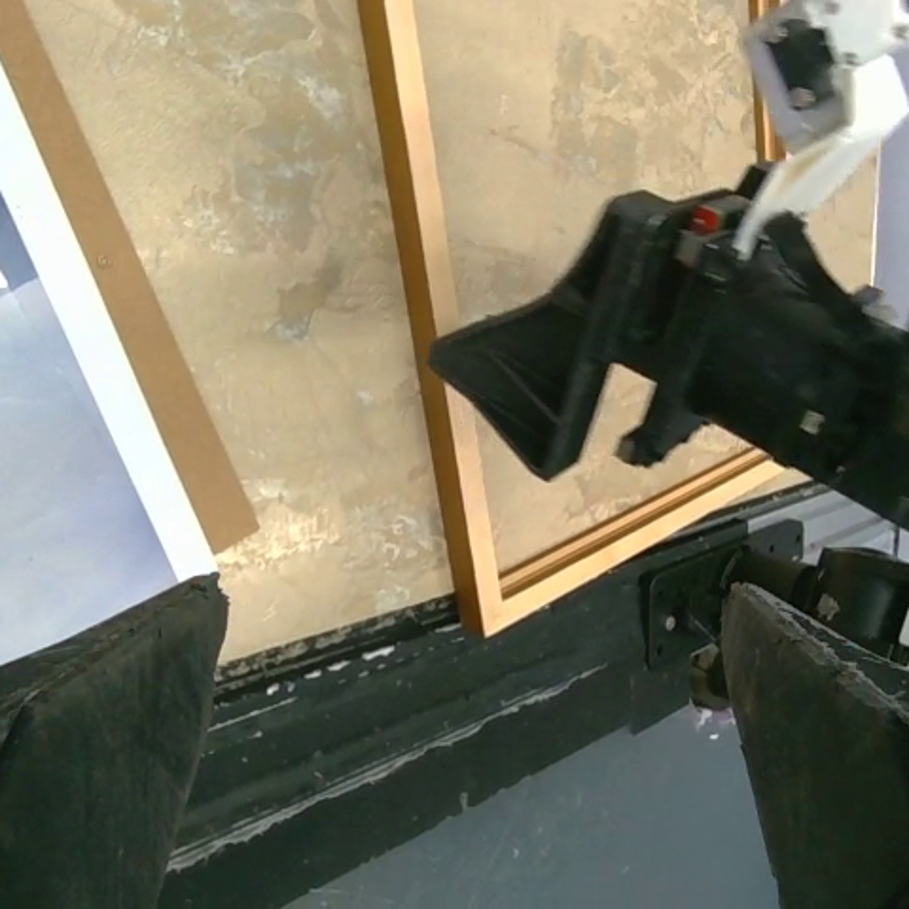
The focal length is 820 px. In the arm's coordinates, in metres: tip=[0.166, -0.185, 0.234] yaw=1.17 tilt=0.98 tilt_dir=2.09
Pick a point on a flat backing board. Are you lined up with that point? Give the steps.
Flat backing board: pixel (124, 285)
Spot straight below the gripper: (108, 472)
Offset right in the image ≈ 0.008 m
Offset up in the image ≈ 0.070 m
Image right, in the arm's axes = (cos(yaw), sin(yaw)) = (cos(1.17), sin(1.17)) = (0.390, 0.921)
Image up, in the arm's axes = (-sin(yaw), cos(yaw)) = (-0.921, 0.390)
Move = offset right · image right + offset up · image up = 0.008 · (0.390, 0.921) + 0.070 · (-0.921, 0.390) = (-0.061, 0.035) m
New position = tip + move = (0.166, -0.185) + (-0.061, 0.035) = (0.105, -0.150) m
Distance to move = √((-0.061)² + 0.035²) = 0.070 m
Lined up (within 0.02 m)? 0.070 ≥ 0.02, so no
